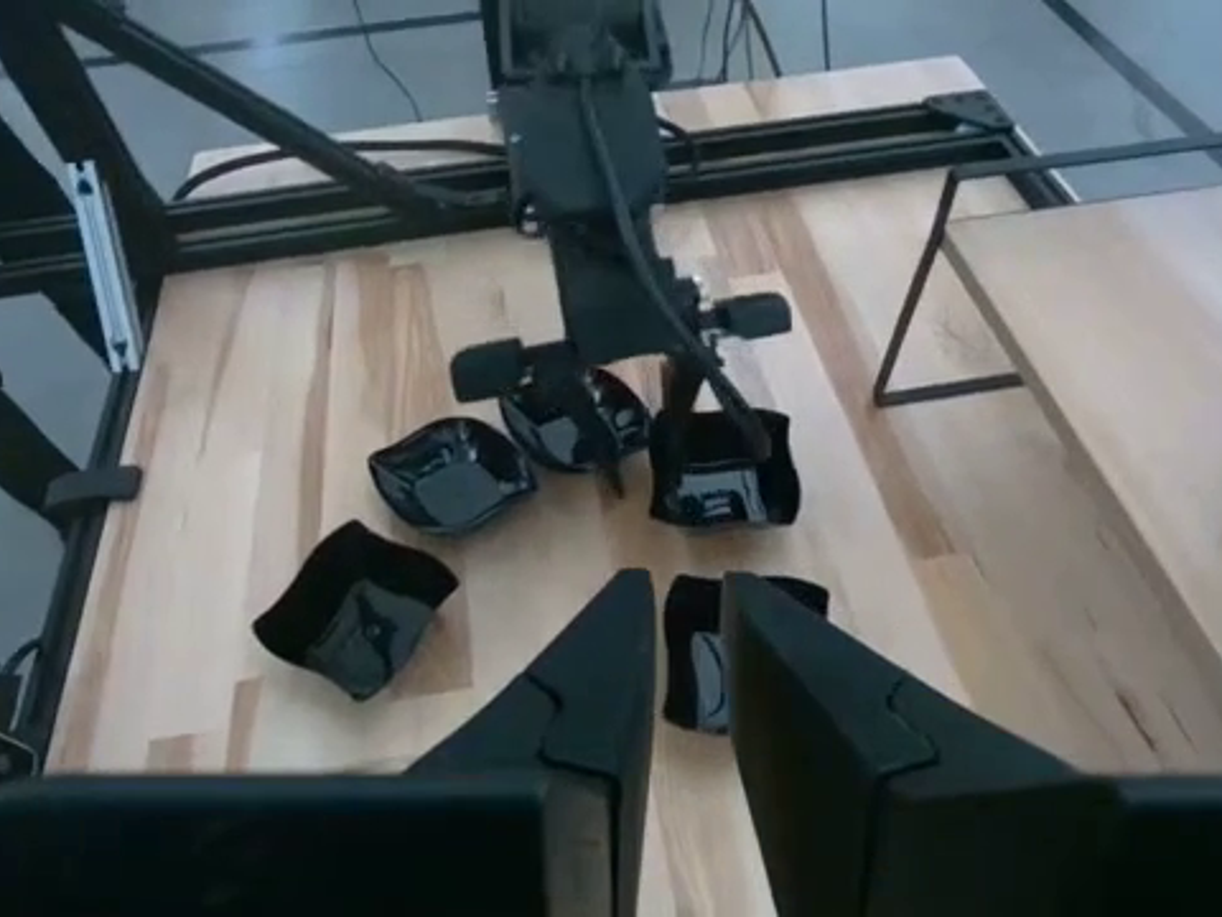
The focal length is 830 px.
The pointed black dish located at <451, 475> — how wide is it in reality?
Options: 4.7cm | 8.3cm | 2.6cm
8.3cm

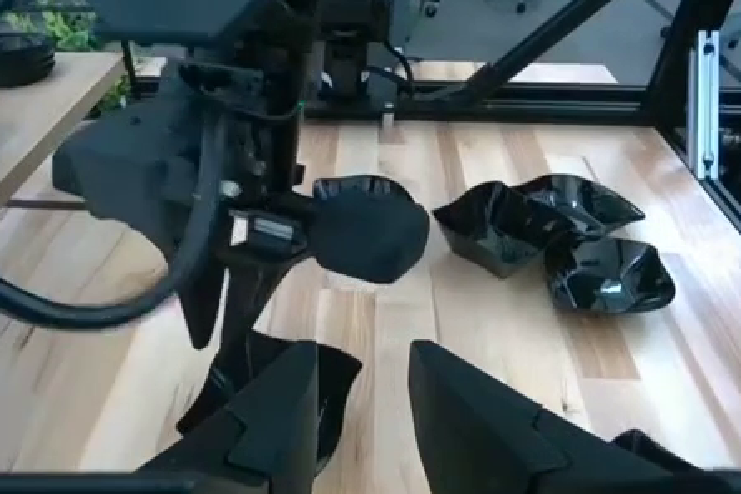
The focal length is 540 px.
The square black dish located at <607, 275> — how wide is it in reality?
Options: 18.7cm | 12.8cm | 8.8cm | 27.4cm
8.8cm

